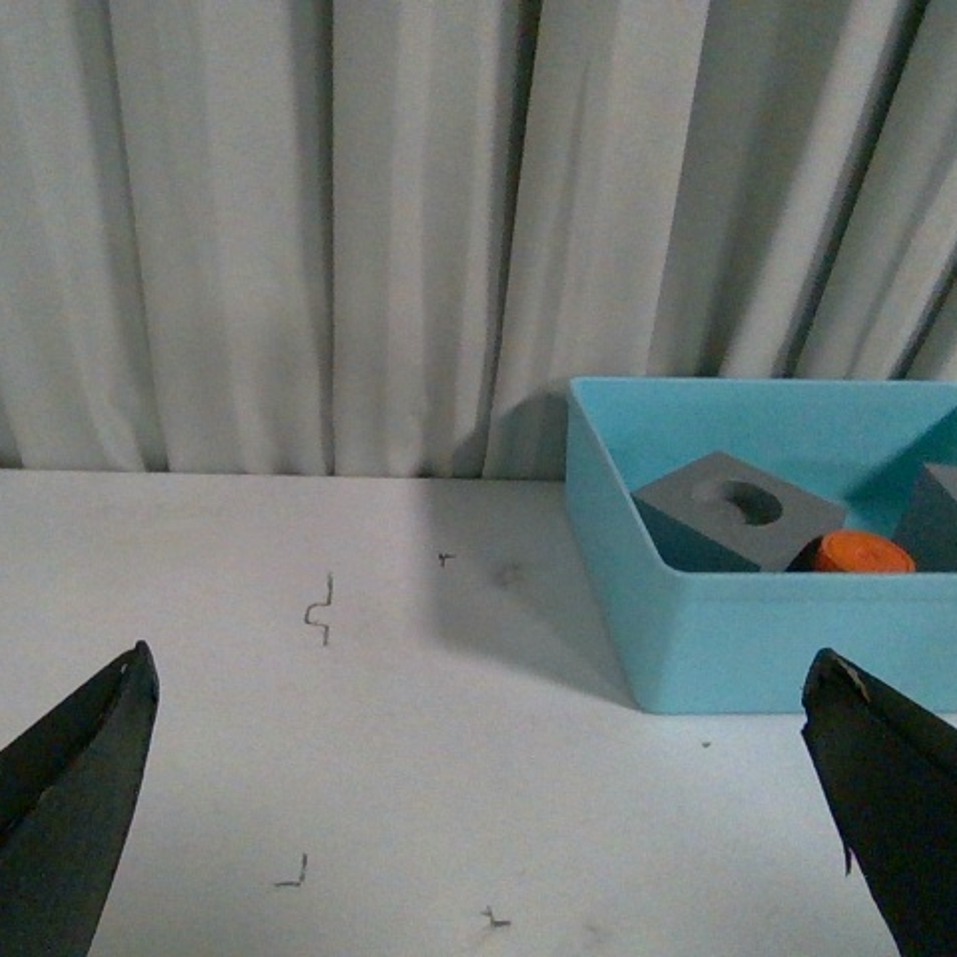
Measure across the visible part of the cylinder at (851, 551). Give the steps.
True size: about 4.8 cm
Opposite edges: (818, 551), (906, 551)
Apparent size = 906 - 818 = 88 px
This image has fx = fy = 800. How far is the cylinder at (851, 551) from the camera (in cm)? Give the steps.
Depth = focal length * true size / apparent size = 800 * 4.8 / 88 = 43.6 cm
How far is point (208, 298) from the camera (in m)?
0.56
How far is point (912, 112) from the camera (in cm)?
48.5
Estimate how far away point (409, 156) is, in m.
0.50
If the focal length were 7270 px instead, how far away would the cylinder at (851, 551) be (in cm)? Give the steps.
Depth = focal length * true size / apparent size = 7270 * 4.8 / 88 = 396.5 cm
